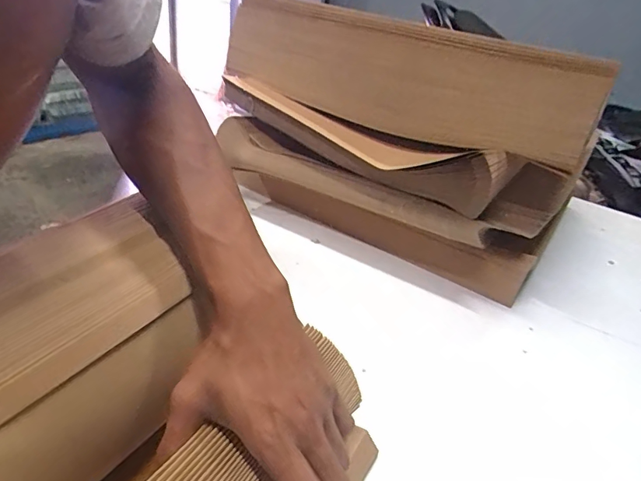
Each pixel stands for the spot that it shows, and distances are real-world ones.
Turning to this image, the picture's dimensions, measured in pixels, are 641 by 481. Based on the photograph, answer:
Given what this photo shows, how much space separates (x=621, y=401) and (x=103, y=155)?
2257 mm

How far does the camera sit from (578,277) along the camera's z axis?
0.679 metres

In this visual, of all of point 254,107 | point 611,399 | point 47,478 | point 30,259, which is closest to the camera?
point 47,478

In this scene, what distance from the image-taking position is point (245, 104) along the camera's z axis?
65.1 centimetres

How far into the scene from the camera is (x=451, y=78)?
523 millimetres

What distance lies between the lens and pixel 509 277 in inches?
23.05

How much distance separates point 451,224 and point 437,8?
61.36 inches

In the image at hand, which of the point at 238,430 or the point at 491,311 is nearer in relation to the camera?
the point at 238,430

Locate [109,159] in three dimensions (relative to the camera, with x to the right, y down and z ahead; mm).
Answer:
(-1018, -388, 2183)

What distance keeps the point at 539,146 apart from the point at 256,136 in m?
0.372

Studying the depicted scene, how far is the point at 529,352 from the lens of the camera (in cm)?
53.7

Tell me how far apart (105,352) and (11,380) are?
1.94 inches

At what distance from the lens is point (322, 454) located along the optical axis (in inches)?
11.50

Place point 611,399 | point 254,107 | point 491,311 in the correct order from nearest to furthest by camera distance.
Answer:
point 611,399 → point 491,311 → point 254,107

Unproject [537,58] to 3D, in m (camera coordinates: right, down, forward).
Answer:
(0.223, -0.186, 0.467)

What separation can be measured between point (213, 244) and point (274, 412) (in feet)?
0.386

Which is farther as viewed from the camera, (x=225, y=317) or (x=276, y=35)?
(x=276, y=35)

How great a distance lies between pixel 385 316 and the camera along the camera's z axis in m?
0.624

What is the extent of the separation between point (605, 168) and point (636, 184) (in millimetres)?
115

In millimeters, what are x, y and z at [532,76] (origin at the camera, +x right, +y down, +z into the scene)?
(222, -172, 478)

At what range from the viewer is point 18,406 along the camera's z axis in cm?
24.1

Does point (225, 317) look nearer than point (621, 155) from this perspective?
Yes

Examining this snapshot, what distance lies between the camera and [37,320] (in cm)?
27.6
